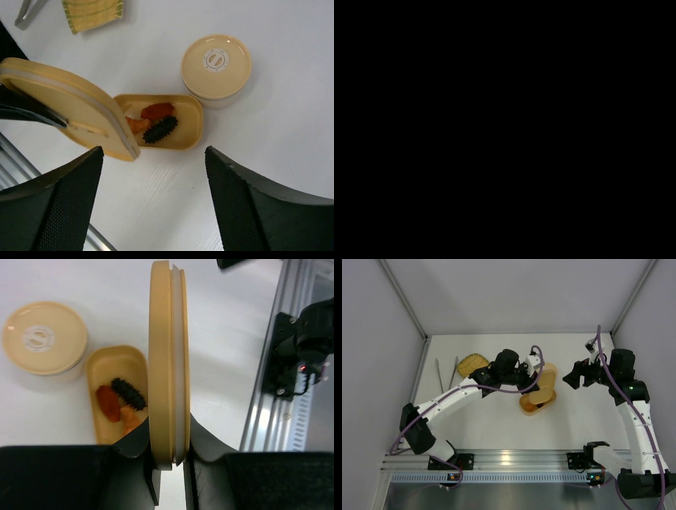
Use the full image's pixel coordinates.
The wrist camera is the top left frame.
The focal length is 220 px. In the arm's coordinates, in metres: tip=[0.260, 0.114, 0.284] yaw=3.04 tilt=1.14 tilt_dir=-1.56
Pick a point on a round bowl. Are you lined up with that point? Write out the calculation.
Round bowl: pixel (216, 69)
Going straight down, the gripper lands at: (188, 167)
Offset right in the image: about 0.059 m
Offset up in the image: about 0.155 m
Image right, in the arm's axes = (cos(yaw), sin(yaw)) = (cos(3.04), sin(3.04)) = (-0.995, 0.101)
Image up, in the arm's axes = (-sin(yaw), cos(yaw)) = (-0.101, -0.995)
Move = offset right * image right + offset up * image up = 0.059 * (-0.995, 0.101) + 0.155 * (-0.101, -0.995) = (-0.074, -0.148) m
Goal = tip + move = (0.260, 0.114) + (-0.074, -0.148) = (0.186, -0.034) m
Distance to move = sqrt((-0.074)^2 + (-0.148)^2) = 0.165 m
Lined up (within 0.02 m)? 0.165 >= 0.02, so no
